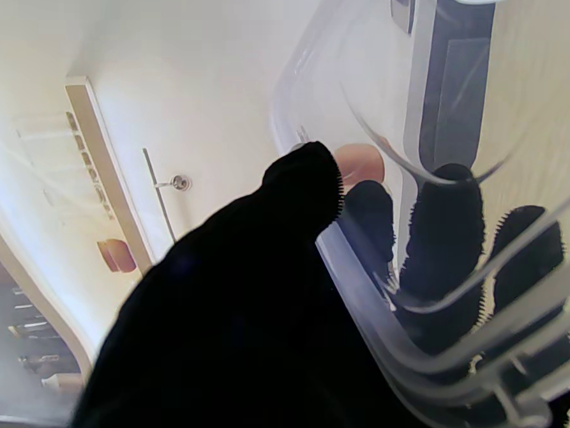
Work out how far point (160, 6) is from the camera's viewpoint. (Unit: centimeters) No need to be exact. 40
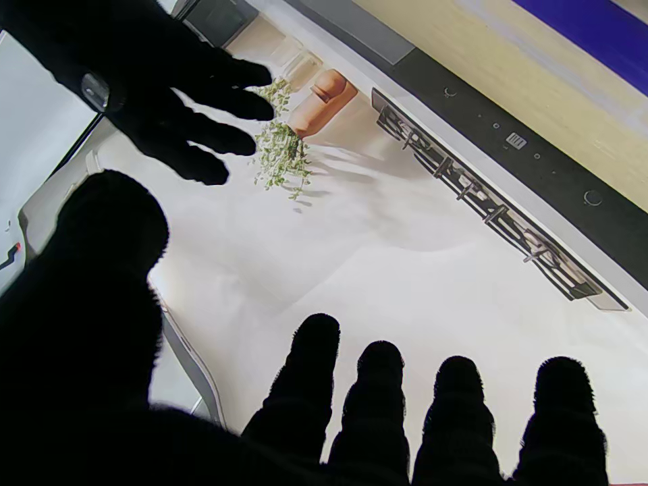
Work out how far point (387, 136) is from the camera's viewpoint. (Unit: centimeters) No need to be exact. 60
